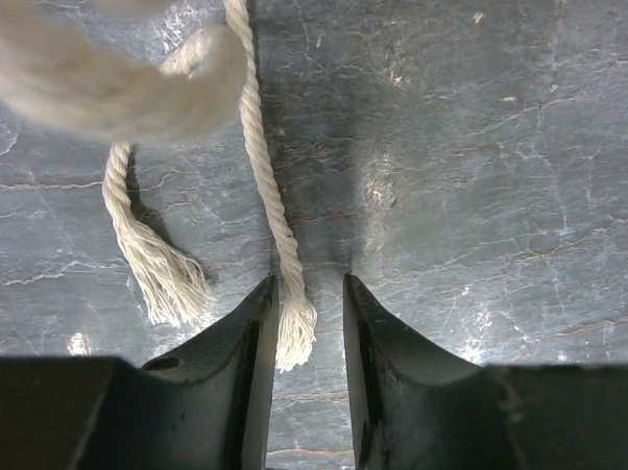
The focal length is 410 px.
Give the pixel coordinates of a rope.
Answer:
(272,214)

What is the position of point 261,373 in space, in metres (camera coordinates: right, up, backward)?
(-0.012, -0.033, -0.096)

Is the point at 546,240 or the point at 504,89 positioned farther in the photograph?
the point at 546,240

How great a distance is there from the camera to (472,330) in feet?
0.562

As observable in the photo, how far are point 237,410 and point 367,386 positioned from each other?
0.085ft

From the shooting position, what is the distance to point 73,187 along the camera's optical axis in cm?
13.2

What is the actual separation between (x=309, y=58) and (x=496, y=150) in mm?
67

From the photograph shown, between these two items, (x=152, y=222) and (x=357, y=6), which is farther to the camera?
(x=152, y=222)

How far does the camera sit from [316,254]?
0.149 metres

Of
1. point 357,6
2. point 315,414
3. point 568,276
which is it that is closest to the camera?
point 357,6

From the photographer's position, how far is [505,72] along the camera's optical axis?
0.394ft

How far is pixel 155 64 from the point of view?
115mm

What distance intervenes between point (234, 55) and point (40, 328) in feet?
0.433

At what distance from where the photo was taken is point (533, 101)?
4.91 inches

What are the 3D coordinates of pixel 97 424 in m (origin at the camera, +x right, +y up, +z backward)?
(-0.017, -0.015, -0.031)

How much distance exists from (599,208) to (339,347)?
4.38 inches

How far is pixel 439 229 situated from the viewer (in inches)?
5.75

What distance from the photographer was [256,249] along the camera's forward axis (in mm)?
147
